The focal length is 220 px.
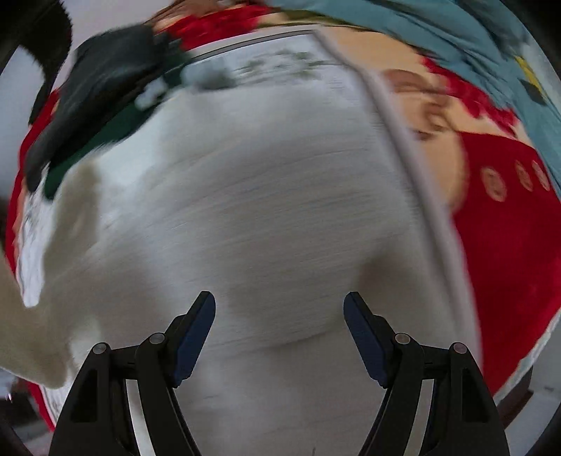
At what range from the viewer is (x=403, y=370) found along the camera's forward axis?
5.3 centimetres

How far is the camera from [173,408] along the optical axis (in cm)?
3.9

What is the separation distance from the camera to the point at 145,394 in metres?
0.041

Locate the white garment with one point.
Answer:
(281, 209)

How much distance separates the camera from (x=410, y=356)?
5.8 cm
